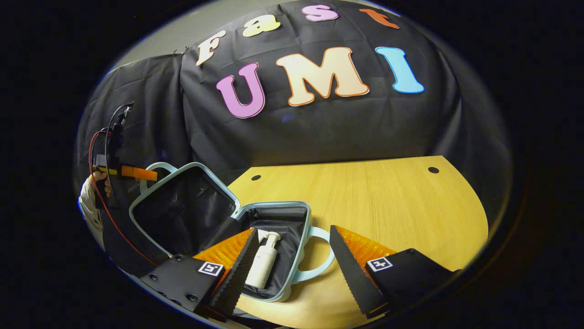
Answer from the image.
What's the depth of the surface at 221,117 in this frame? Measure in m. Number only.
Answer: 0.752
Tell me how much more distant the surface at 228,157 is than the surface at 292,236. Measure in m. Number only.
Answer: 0.538
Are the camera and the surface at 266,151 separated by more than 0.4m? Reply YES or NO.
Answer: YES
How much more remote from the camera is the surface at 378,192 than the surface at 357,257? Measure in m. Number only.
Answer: 0.364
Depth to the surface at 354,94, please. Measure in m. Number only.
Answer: 0.531
